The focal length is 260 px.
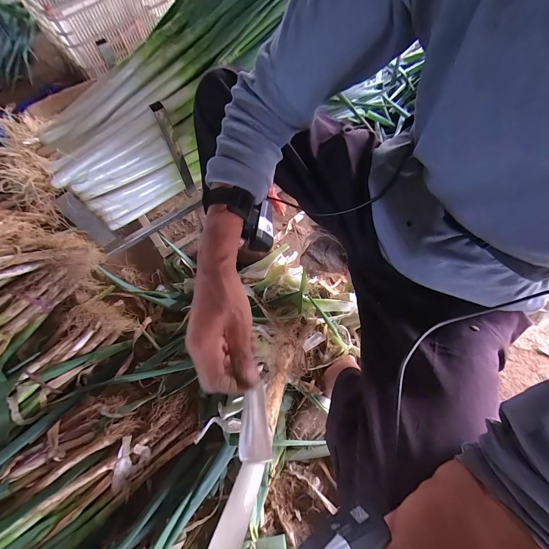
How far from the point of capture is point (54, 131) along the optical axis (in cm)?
56.3

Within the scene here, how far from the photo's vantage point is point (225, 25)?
0.500m

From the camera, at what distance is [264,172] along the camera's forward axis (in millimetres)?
338

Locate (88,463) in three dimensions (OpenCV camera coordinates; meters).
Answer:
(-0.448, 0.455, 0.627)

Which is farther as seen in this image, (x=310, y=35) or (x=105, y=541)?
(x=105, y=541)

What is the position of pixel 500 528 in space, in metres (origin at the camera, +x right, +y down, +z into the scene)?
(0.163, 0.183, 0.190)

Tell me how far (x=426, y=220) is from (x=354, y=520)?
33.4cm

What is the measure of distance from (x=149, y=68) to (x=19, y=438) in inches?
36.09

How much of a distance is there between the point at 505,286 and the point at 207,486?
71.9 centimetres

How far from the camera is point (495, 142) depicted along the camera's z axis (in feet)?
0.710

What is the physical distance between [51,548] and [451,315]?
99.5 centimetres

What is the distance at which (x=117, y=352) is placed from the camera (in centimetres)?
77.4

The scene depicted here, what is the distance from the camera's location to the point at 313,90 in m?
0.294

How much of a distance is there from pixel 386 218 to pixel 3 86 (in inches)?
85.19

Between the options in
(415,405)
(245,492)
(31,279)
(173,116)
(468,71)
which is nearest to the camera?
(468,71)

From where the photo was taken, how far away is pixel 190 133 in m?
0.615

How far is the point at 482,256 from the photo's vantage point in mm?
337

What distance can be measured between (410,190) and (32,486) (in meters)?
1.007

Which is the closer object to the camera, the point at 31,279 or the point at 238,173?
the point at 238,173

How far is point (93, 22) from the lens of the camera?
1090 millimetres

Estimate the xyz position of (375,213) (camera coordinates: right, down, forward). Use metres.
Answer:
(0.158, -0.096, 0.417)

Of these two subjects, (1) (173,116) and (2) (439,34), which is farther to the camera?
(1) (173,116)

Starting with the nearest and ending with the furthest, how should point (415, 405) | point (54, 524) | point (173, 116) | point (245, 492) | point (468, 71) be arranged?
1. point (468, 71)
2. point (245, 492)
3. point (415, 405)
4. point (173, 116)
5. point (54, 524)
